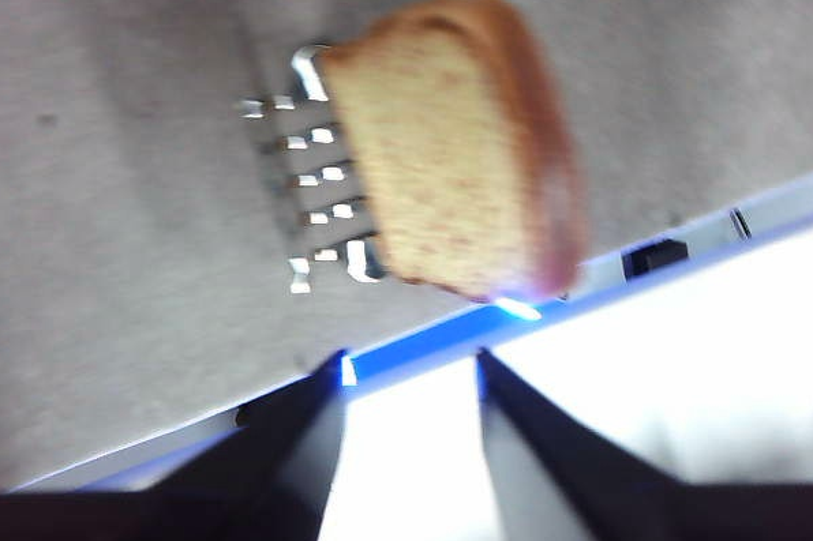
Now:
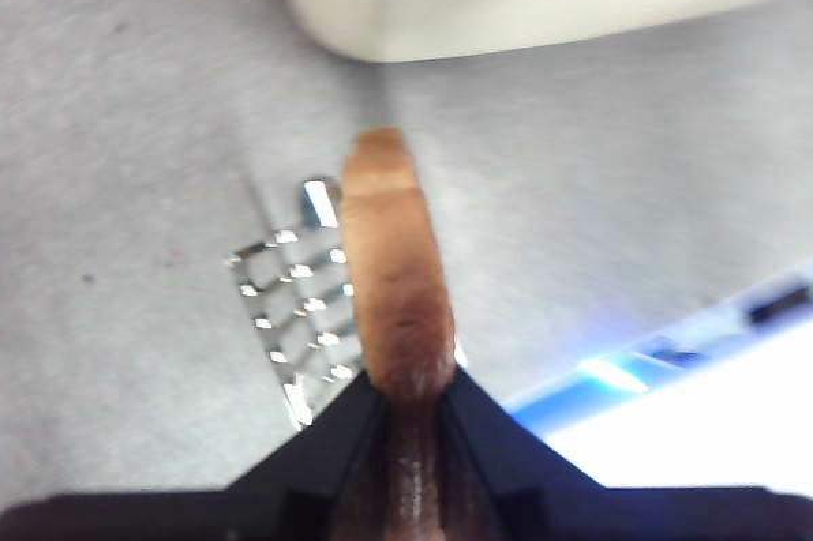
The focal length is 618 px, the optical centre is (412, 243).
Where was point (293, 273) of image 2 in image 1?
[288, 144]
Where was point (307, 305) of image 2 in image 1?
[300, 180]
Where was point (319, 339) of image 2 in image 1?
[306, 219]
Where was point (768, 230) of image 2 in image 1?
[730, 158]
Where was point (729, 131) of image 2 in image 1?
[710, 58]
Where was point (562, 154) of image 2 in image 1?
[564, 57]
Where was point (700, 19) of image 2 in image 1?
out of view
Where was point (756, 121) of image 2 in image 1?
[733, 53]
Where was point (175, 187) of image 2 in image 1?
[161, 28]
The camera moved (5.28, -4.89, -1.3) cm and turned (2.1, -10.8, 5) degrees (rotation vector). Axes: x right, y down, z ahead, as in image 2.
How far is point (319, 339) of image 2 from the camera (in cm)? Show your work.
Same point in image 1: (306, 219)
Lens distortion: small
Corrected for the turn = (306, 219) rotated by (-2.1, 10.8, -5) degrees = (423, 246)
Parallax in x = 423 − 319 = 104 px
Pixels from centre = 423 − 412 = 11 px
Depth = (focal length × move right − pixels from centre × move ahead) ÷ parallax = (618 × 5.28 − 11 × (-1.3)) ÷ 104 = (3263.04 − (-14.3)) ÷ 104 = 3277.34 ÷ 104 = 31.5 cm
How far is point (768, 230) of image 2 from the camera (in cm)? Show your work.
Same point in image 1: (730, 158)
Lens distortion: small
Corrected for the turn = (730, 158) rotated by (-2.1, 10.8, -5) degrees = (883, 136)
Parallax in x = 883 − 768 = 115 px
Pixels from centre = 883 − 412 = 471 px
Depth = (focal length × move right − pixels from centre × move ahead) ÷ parallax = (618 × 5.28 − 471 × (-1.3)) ÷ 115 = (3263.04 − (-612.3)) ÷ 115 = 3875.34 ÷ 115 = 33.7 cm
